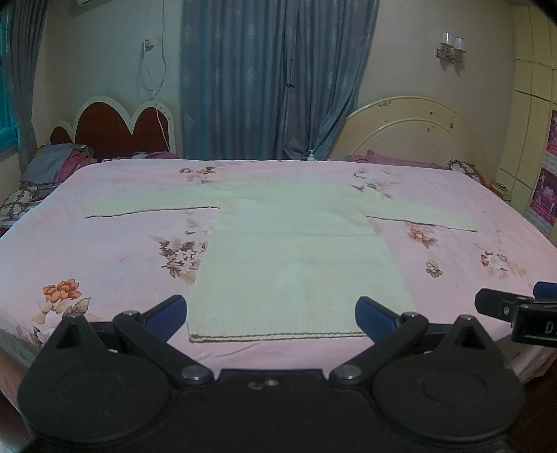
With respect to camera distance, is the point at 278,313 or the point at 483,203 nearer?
the point at 278,313

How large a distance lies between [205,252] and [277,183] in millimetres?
376

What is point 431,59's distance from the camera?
59.19 inches

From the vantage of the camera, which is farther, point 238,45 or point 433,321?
point 238,45

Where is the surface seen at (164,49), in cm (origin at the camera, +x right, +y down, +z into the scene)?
(-84.2, -145.4, 149.3)

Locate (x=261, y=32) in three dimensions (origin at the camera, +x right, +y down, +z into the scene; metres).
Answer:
(-0.078, -1.450, 1.423)

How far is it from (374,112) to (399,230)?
5.351 feet

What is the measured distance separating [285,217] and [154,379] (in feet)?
1.794

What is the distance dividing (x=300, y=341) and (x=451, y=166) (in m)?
2.473

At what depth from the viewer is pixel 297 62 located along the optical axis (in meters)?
1.570

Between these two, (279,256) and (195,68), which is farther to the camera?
(195,68)

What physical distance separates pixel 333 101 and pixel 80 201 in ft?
5.865

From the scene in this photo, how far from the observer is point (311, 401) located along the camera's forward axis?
0.050 meters

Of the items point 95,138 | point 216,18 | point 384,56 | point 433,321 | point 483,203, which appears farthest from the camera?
point 95,138

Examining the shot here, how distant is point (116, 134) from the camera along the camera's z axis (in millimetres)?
1748

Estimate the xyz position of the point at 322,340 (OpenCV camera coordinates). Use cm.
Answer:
(6.6, 13.9, 32.4)

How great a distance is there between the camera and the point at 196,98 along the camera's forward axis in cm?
168.9

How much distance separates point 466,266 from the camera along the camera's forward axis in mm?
453

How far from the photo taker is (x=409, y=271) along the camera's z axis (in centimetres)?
44.3

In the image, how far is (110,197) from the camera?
651 mm

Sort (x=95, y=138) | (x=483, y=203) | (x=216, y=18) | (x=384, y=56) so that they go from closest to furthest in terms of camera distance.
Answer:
(x=483, y=203) < (x=216, y=18) < (x=384, y=56) < (x=95, y=138)

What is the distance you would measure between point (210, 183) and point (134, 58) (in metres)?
1.734

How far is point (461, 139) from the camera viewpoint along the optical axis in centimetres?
184.6
